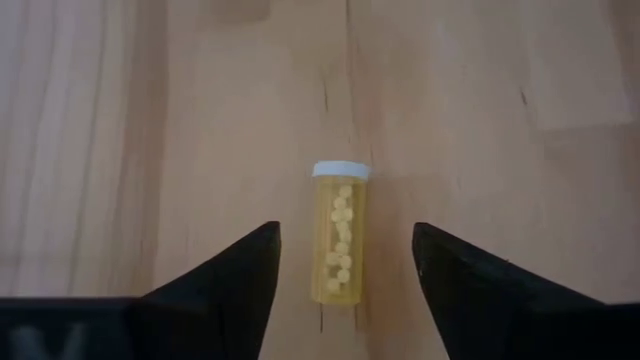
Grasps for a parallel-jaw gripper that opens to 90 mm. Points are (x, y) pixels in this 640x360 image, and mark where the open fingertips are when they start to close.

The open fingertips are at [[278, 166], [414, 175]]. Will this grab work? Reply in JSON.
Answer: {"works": true}

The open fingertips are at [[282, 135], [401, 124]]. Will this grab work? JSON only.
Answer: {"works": false, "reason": "misses"}

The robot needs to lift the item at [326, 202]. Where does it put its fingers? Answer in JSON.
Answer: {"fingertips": [[299, 179], [388, 183]]}

